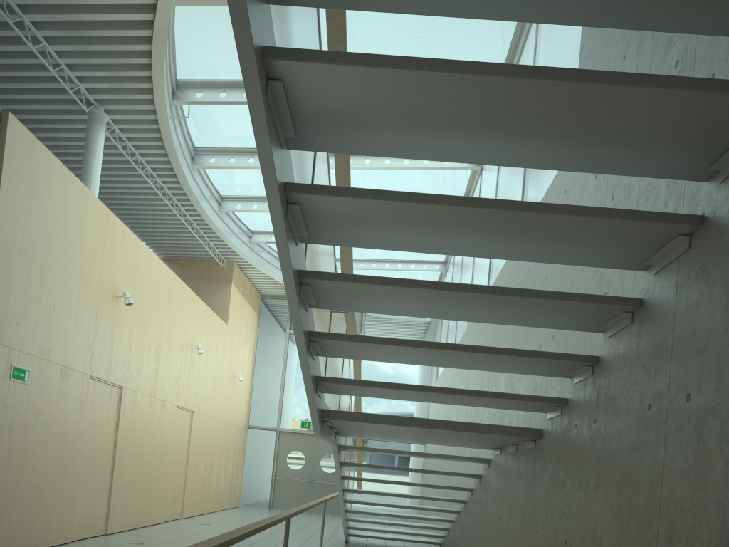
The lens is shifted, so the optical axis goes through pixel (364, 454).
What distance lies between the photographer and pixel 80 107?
736 centimetres

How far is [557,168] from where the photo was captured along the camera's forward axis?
216 centimetres

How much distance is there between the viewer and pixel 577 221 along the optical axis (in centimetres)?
222

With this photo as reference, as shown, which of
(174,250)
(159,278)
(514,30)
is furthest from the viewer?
(174,250)

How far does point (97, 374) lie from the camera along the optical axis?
7544mm

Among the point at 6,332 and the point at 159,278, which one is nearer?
the point at 6,332

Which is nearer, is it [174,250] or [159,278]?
[159,278]

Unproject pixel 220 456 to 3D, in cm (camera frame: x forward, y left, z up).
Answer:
(1357, 324, -5)

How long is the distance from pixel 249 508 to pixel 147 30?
11.1 metres

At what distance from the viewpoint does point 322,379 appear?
365 centimetres

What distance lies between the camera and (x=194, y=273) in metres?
13.2

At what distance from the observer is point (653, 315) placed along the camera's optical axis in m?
2.51

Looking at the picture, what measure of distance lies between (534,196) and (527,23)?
2444 mm

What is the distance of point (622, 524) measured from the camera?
2624mm

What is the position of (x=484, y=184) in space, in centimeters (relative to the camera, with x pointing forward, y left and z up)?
(878, -174, 391)

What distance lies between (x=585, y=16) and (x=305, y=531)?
10030mm

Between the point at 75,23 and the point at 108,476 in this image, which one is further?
the point at 108,476

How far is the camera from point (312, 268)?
10.7ft

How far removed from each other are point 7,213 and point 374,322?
11.2 meters

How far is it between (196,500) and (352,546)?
4089 mm

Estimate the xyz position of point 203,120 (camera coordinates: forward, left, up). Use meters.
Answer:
(8.47, 2.26, 4.68)

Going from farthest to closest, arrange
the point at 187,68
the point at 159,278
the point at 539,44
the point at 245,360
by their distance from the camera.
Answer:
1. the point at 245,360
2. the point at 159,278
3. the point at 187,68
4. the point at 539,44

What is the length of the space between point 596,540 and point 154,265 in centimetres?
804
